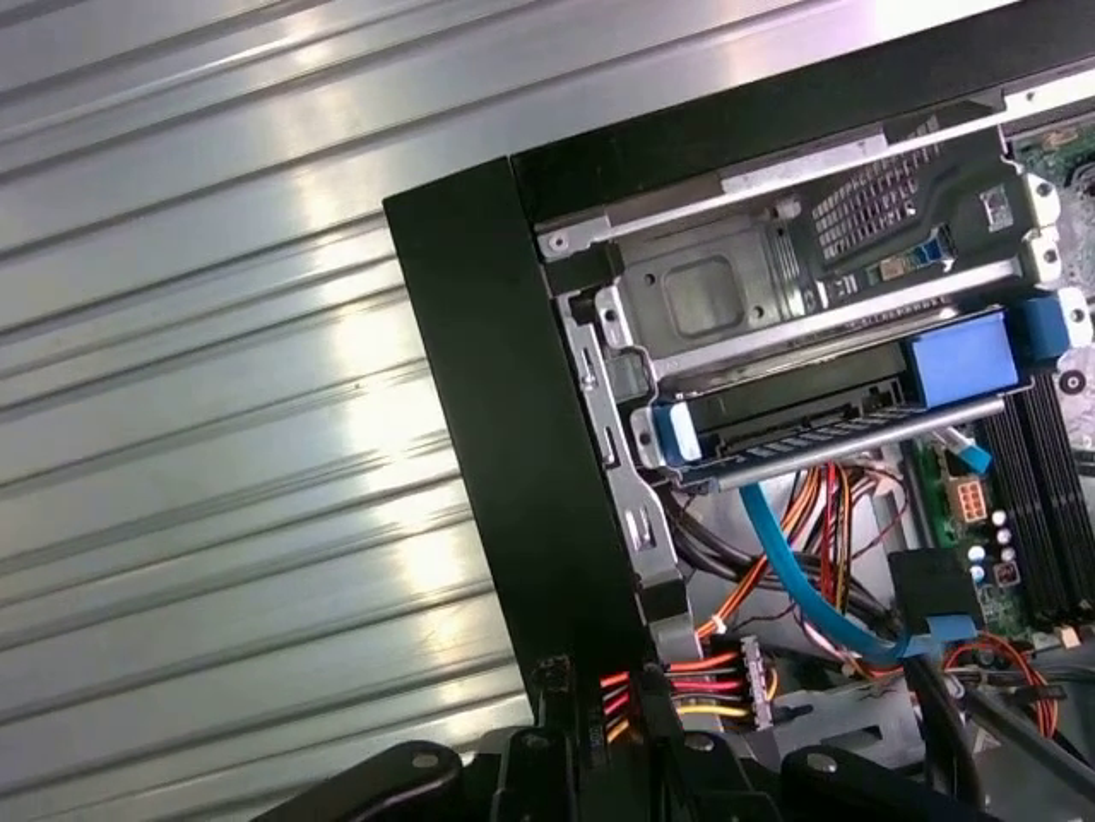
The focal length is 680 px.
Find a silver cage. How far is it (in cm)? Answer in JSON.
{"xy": [719, 300], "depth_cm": 34.7}
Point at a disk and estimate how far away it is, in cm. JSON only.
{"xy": [804, 416], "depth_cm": 19.8}
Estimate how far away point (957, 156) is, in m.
0.207
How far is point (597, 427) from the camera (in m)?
0.184
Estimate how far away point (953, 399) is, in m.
0.202
